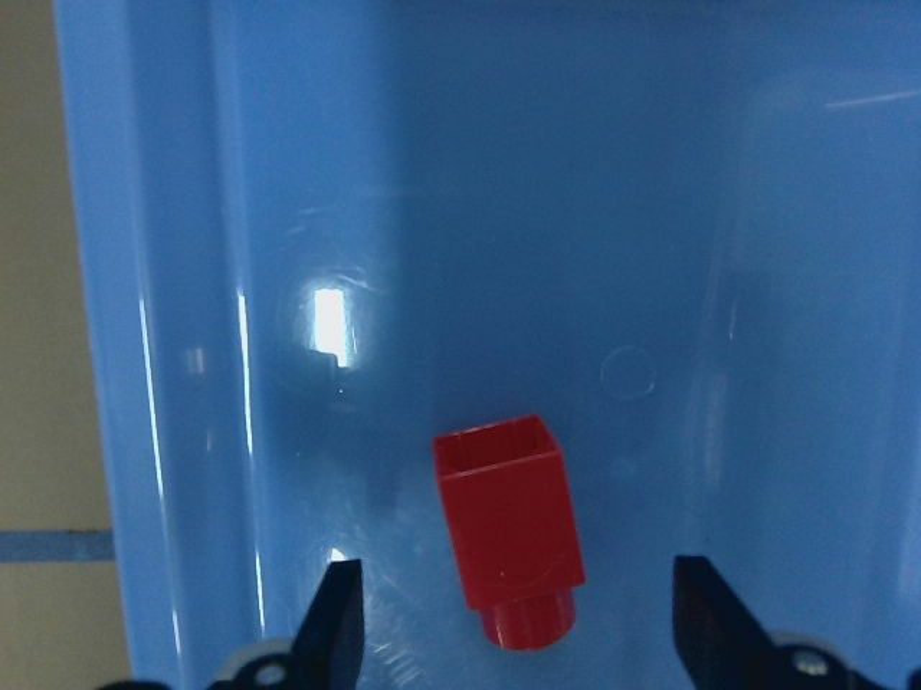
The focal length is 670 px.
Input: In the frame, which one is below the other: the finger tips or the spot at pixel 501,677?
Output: the spot at pixel 501,677
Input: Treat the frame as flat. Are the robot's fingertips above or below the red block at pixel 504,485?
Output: below
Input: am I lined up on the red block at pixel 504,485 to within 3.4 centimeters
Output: yep
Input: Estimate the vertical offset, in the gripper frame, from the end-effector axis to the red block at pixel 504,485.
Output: up 2.3 centimeters
